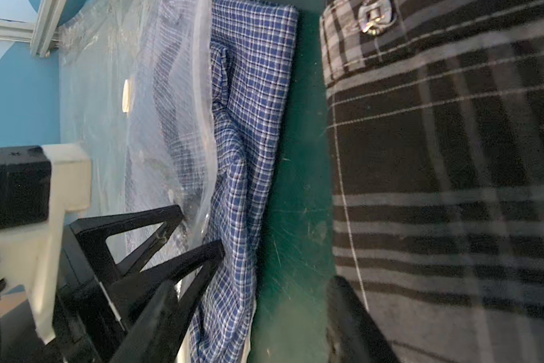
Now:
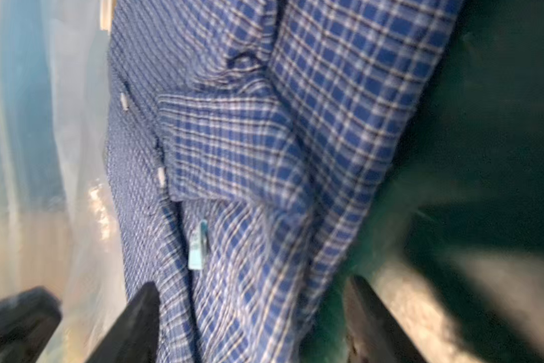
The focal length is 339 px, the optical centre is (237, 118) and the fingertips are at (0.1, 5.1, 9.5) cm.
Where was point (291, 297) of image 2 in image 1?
[241, 208]
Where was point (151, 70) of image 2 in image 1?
[160, 125]
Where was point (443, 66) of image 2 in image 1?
[286, 106]
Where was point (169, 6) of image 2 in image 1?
[173, 85]
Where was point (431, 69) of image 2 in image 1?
[282, 105]
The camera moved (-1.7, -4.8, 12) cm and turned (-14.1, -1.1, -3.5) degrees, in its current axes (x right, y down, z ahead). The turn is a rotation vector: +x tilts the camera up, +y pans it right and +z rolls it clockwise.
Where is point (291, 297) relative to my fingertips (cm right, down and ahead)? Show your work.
Match in image 1: (241, 208)
Lens distortion: small
Without the rotation = (241, 208) rotated by (14.1, 1.1, 3.5) degrees = (244, 123)
Shift in y = 123 − 297 = -174 px
Pixels from centre = 123 − 118 = 5 px
Depth = (focal length × move down − pixels from centre × move ahead) ÷ shift = (339 × (-4.8) − 5 × 12) ÷ (-174) = (-1627.2 − 60) ÷ (-174) = -1687.2 ÷ (-174) = 9.7 cm
Right of the camera ≈ 1.5 cm
Down from the camera ≈ 4.8 cm
From the fingertips = (right, down, depth) − fingertips = (1.5, 4.8, 9.7) − (0.1, 5.1, 9.5) = (1.4, -0.3, 0.2) cm
If I closed now, would that point be between the fingertips? yes
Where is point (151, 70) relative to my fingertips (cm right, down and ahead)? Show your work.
Match in image 1: (160, 125)
Lens distortion: small, but non-square pixels can throw off triangulation
Depth by eye ≈ 19.1 cm
Right of the camera ≈ -4.9 cm
Down from the camera ≈ -2.5 cm
From the fingertips = (right, down, depth) − fingertips = (-4.9, -2.5, 19.1) − (0.1, 5.1, 9.5) = (-5.0, -7.6, 9.6) cm
If I closed now, would that point be between the fingertips? no
